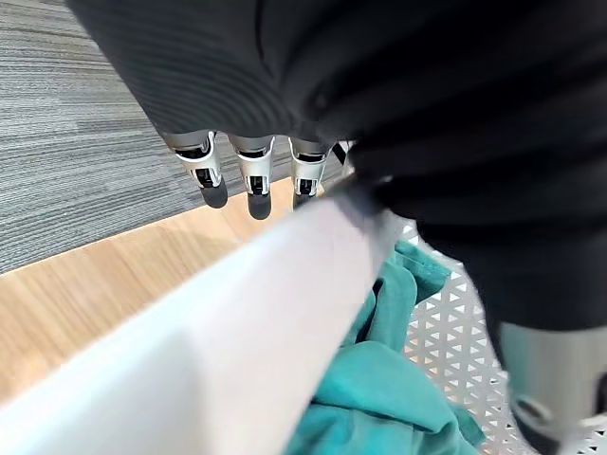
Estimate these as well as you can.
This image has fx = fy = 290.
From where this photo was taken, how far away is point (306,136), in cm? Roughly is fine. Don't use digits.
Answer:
nine centimetres
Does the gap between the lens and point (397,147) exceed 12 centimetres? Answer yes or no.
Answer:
no
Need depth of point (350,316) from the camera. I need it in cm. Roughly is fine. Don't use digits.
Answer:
seven centimetres
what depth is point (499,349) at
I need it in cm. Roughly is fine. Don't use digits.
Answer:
seven centimetres
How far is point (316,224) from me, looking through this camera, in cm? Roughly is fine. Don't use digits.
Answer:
seven centimetres
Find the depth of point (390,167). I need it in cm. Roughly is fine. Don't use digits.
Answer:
seven centimetres
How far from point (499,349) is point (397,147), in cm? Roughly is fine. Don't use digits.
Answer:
five centimetres
